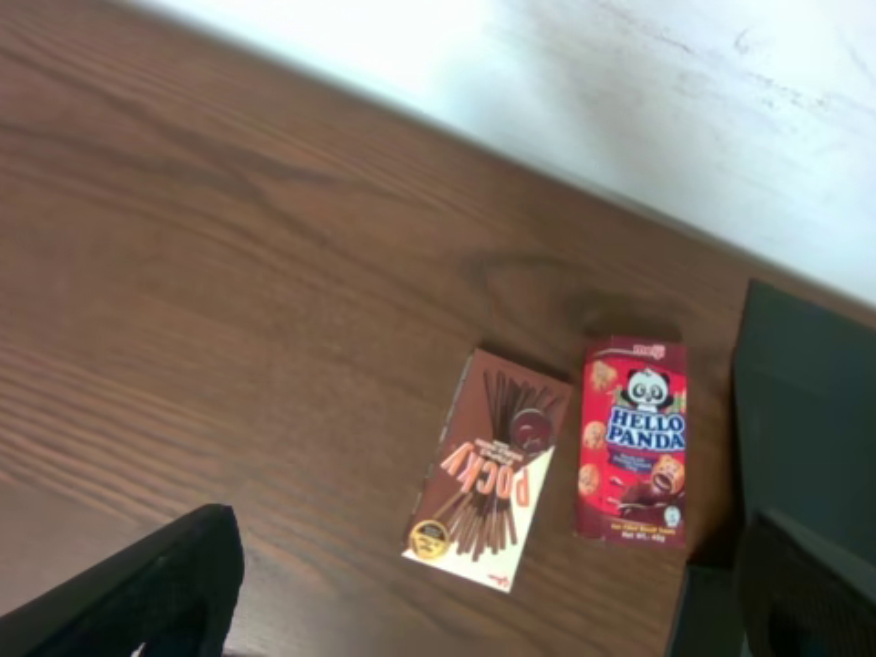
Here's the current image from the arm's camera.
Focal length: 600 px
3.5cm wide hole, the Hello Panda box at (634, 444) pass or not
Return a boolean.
False
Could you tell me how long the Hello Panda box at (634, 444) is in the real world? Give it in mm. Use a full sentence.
The longest measurement of the Hello Panda box at (634, 444) is around 140mm.
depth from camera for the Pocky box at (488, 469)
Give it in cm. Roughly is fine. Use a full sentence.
The Pocky box at (488, 469) appears at a camera distance of 41cm.
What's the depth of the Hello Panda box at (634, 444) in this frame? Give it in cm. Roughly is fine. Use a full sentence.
In this image, the depth of the Hello Panda box at (634, 444) is roughly 41cm.
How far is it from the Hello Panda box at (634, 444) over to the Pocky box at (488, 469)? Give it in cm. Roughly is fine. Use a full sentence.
The Pocky box at (488, 469) lies at a distance from the Hello Panda box at (634, 444) of about 10cm.
